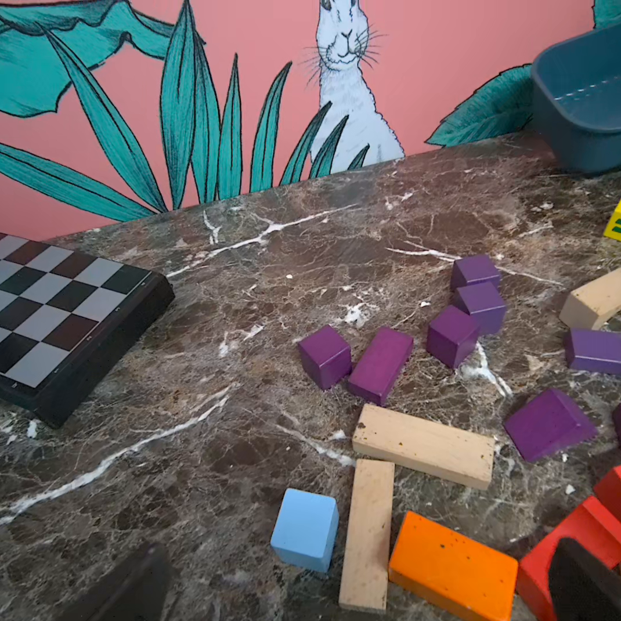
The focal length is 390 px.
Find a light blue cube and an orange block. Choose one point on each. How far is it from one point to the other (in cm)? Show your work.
Light blue cube: pixel (306, 526), depth ~ 20.9 cm
Orange block: pixel (449, 569), depth ~ 19.3 cm
Gap in the image plane ~ 7.4 cm
Depth gap = 20.9 - 19.3 = 1.6 cm
Total distance = sqrt(gap in the image plane**2 + depth gap**2) = sqrt(7.4**2 + 1.6**2) = 7.6 cm
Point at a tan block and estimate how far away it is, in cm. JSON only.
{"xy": [596, 300], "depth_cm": 30.5}
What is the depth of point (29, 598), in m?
0.221
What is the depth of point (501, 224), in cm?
42.2
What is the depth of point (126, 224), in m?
0.466
